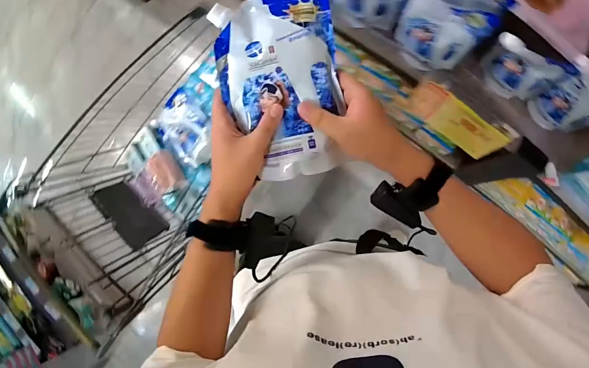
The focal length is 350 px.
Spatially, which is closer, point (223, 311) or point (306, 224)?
point (223, 311)

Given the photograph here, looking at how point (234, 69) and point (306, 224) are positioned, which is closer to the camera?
point (234, 69)

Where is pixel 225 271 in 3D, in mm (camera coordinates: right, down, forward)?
(-87, 108, 417)

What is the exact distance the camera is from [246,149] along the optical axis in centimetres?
39.9

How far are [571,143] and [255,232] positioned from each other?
25.62 inches

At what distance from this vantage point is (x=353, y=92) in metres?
0.389

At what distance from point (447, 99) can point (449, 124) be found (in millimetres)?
88

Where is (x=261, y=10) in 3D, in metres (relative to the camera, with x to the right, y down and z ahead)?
(-0.045, -0.211, 0.385)

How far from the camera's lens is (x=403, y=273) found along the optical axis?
0.369m

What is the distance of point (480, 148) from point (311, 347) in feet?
1.964

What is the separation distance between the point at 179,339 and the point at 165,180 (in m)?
0.683

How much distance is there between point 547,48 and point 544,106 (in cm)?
16.7

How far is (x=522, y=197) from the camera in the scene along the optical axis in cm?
78.8

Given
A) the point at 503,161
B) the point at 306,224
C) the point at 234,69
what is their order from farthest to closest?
the point at 306,224 > the point at 503,161 > the point at 234,69

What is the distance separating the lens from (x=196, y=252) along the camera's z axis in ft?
1.298

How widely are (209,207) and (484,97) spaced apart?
1.812 feet

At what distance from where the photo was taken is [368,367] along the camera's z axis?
0.781 ft

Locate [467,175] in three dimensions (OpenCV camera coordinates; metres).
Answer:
(0.498, -0.025, 0.914)

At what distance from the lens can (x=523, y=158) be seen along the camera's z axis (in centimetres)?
60.7

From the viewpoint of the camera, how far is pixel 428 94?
2.143ft

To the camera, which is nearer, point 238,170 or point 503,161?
point 238,170

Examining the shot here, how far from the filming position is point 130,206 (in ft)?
3.139

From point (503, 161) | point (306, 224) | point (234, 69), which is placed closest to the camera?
point (234, 69)
